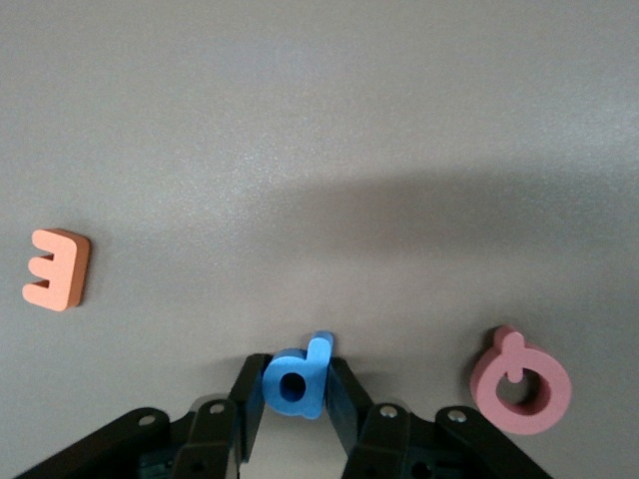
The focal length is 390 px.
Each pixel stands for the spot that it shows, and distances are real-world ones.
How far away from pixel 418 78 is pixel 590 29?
5.9cm

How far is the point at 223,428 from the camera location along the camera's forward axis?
4.10 inches

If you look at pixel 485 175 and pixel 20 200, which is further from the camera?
pixel 20 200

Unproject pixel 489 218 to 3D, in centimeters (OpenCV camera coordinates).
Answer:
(6.1, -0.9, 14.1)

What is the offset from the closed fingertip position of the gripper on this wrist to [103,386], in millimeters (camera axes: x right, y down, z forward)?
(-85, 0, 3)

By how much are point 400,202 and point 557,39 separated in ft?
0.25

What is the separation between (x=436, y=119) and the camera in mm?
140

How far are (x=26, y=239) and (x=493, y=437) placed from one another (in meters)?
0.19

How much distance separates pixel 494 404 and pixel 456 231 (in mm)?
65

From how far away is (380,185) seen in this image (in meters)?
0.14

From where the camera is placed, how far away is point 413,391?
15.1cm

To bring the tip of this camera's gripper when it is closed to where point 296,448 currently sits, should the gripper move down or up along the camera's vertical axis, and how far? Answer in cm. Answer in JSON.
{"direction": "down", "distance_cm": 2.3}

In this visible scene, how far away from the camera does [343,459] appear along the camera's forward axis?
8.8 cm

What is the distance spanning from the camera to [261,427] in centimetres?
16.1

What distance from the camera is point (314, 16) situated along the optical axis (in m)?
0.14

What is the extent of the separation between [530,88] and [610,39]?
29 millimetres

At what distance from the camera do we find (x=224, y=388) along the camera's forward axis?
0.528 ft

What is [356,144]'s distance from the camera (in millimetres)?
144

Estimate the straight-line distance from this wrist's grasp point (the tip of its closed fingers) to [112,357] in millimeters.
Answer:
81

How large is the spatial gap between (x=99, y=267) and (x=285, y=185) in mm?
87

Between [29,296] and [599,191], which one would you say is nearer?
[599,191]

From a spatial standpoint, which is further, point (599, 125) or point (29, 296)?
point (29, 296)

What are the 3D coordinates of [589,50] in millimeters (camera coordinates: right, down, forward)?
(91, -66, 131)

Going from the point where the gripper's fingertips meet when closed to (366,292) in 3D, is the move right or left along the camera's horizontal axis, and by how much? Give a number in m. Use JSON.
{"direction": "right", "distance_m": 0.027}

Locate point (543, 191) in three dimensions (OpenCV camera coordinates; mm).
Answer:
(79, -19, 138)
